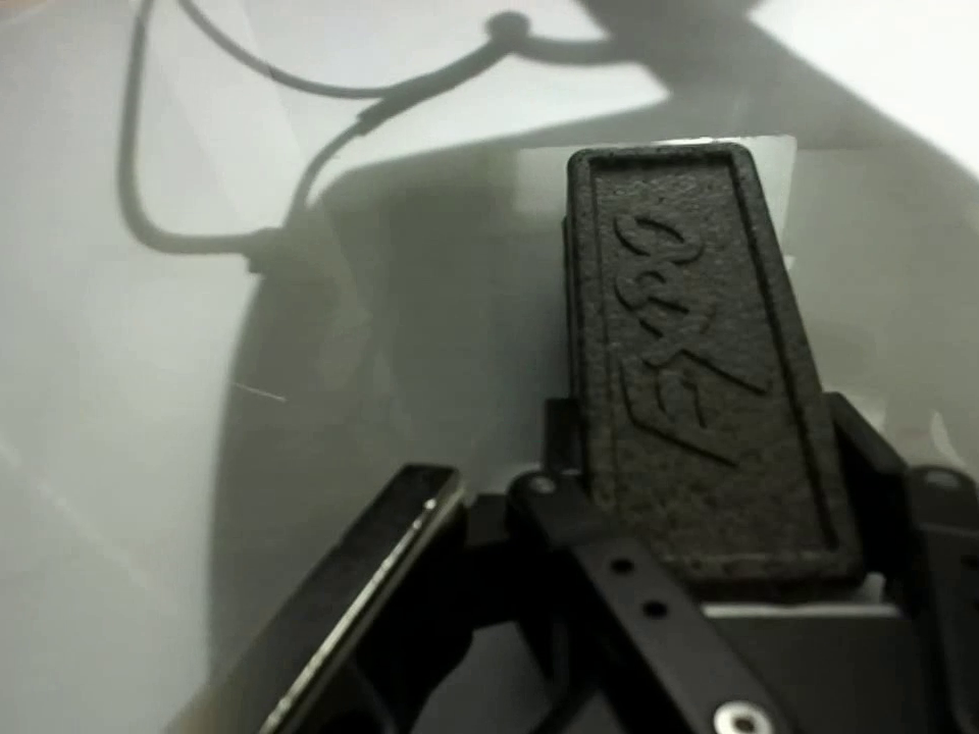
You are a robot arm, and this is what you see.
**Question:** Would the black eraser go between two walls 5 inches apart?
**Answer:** Yep

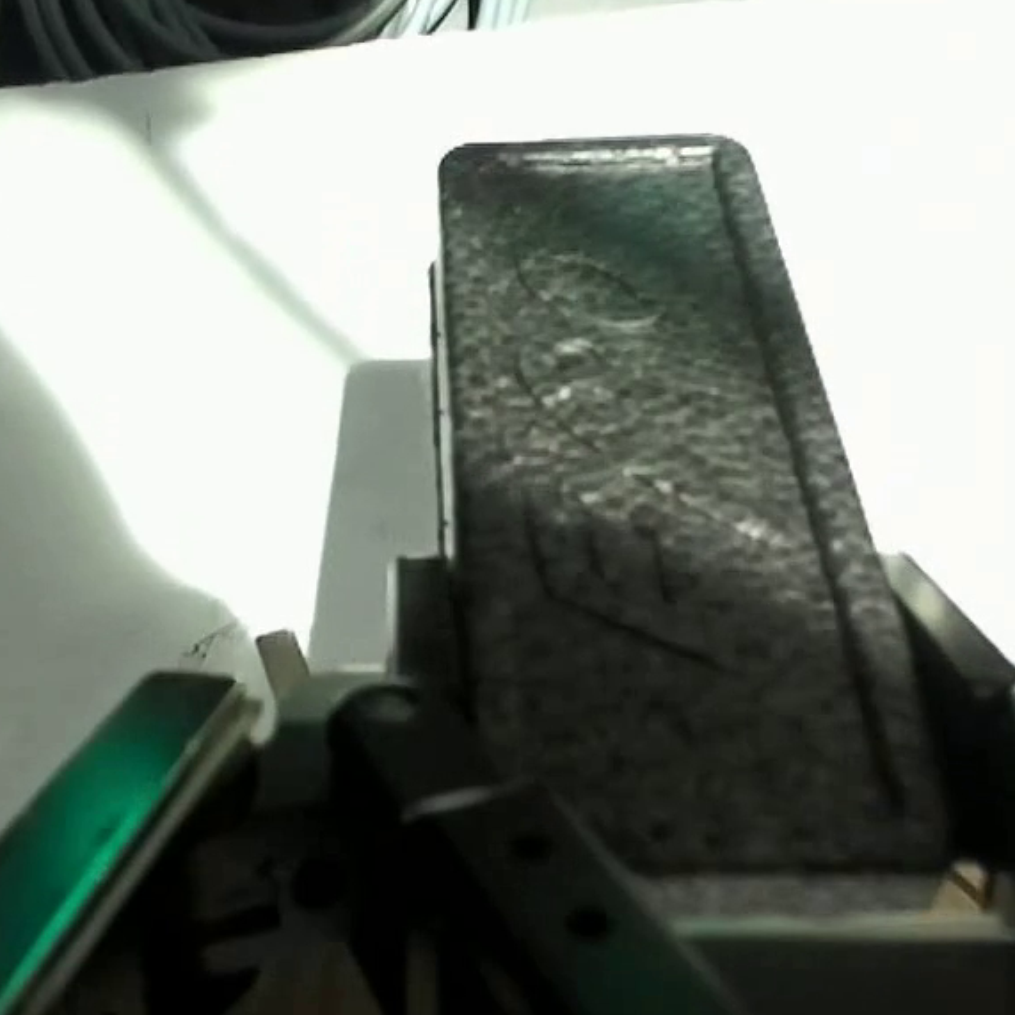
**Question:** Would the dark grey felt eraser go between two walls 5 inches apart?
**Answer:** Yep

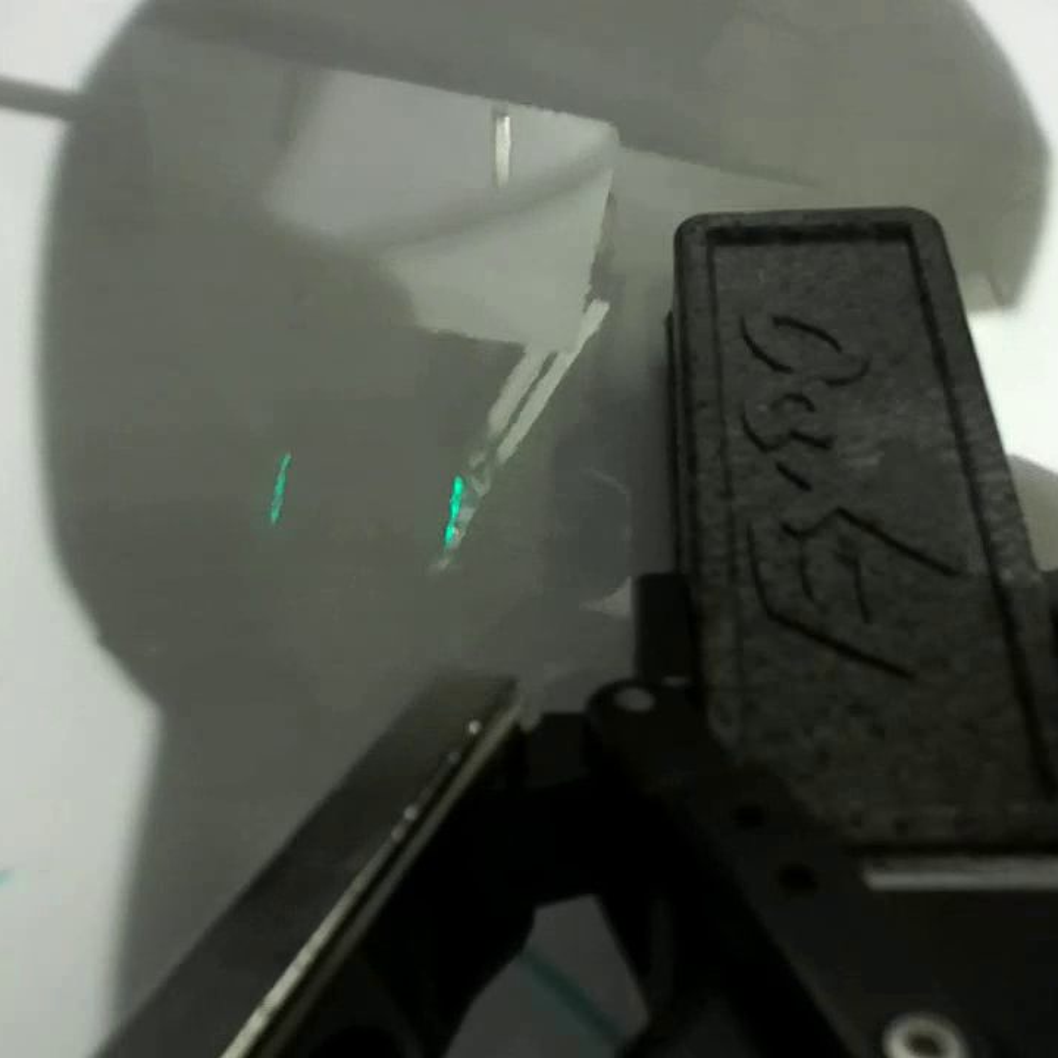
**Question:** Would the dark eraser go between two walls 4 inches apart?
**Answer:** Yep

